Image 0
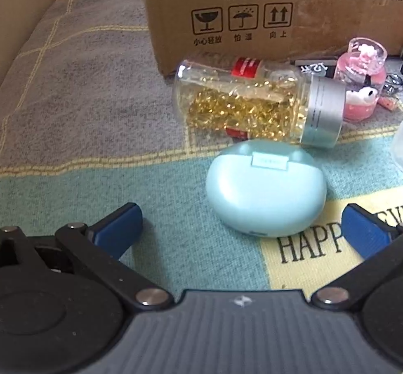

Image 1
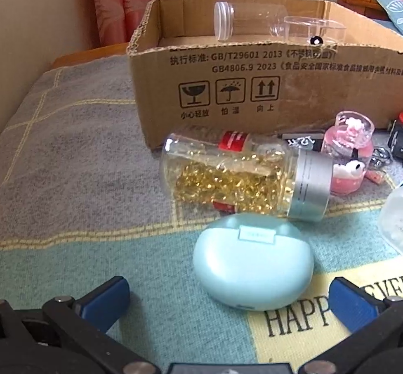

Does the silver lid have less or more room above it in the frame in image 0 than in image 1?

less

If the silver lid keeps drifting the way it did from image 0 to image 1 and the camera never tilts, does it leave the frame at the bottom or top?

bottom

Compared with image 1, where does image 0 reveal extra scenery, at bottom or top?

bottom

